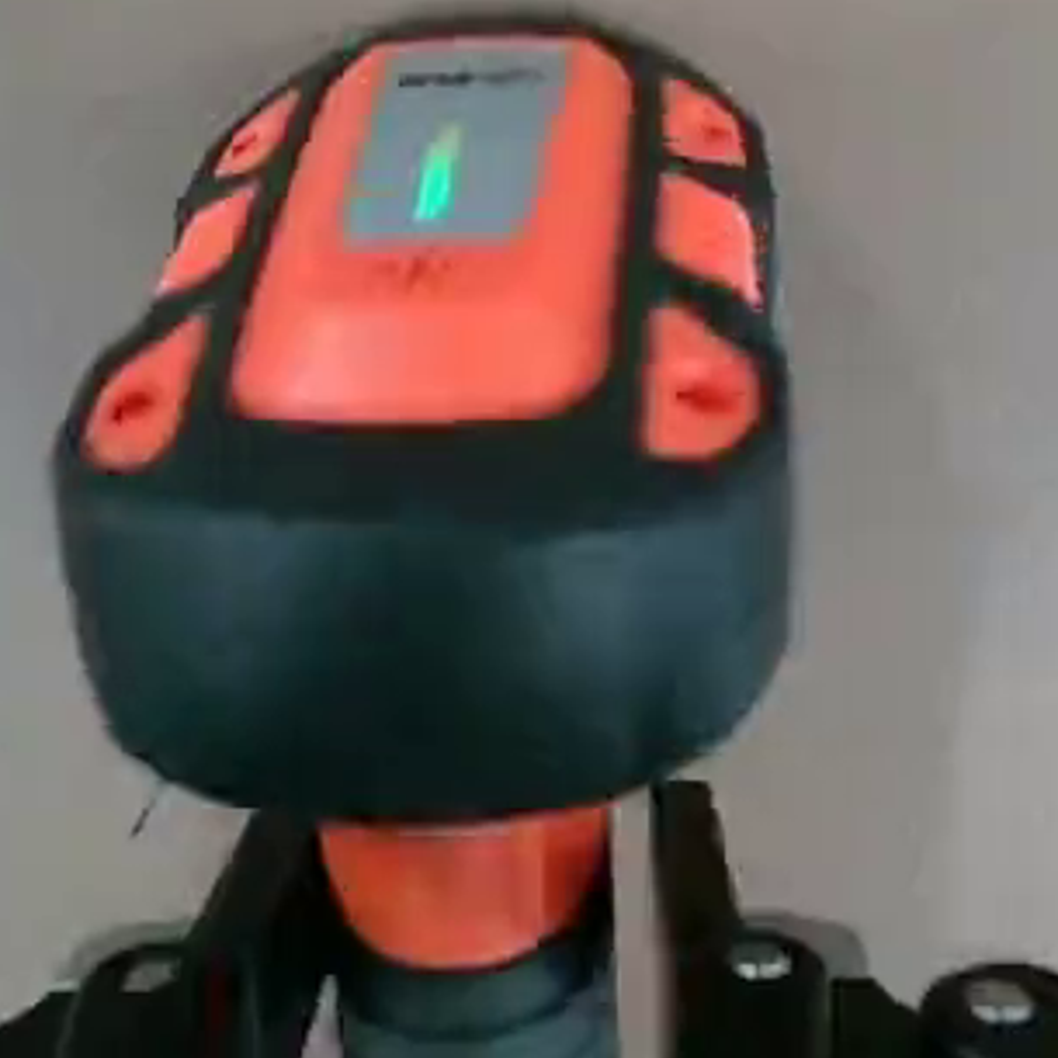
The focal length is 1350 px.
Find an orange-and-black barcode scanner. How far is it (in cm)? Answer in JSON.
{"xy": [421, 470], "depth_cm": 10.2}
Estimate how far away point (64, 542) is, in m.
0.109
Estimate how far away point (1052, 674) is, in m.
0.197
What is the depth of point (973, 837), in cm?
20.3
